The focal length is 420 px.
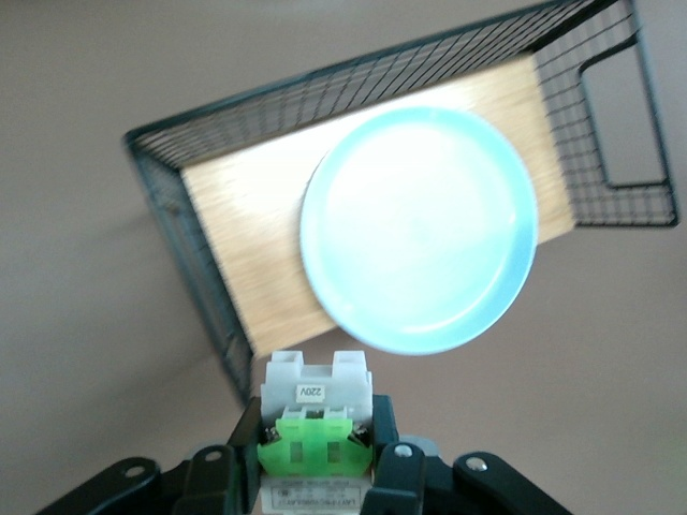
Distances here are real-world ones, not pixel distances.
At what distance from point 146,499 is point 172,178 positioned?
0.229 m

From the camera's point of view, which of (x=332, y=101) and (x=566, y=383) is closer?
(x=332, y=101)

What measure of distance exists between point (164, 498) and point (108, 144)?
41.7cm

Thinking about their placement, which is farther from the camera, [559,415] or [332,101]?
[559,415]

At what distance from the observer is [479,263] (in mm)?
340

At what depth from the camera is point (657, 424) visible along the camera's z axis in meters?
0.607

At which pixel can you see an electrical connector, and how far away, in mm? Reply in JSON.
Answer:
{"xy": [319, 392], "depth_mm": 133}

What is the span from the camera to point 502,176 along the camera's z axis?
0.328 metres

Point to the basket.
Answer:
(173,215)

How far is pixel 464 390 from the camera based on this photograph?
53.5 centimetres

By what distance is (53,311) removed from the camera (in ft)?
1.414

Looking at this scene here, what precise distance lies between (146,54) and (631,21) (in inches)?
16.63

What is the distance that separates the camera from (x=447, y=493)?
0.105 metres

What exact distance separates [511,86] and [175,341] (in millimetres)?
416

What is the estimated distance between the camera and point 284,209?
11.98 inches

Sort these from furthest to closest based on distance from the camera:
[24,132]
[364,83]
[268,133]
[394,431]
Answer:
[24,132] → [268,133] → [364,83] → [394,431]

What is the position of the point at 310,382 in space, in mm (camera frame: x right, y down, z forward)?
(-12, 39, 135)

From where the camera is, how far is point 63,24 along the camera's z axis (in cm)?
40.5

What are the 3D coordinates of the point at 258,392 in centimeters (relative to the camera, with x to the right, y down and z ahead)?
(-10.3, 15.1, 48.1)
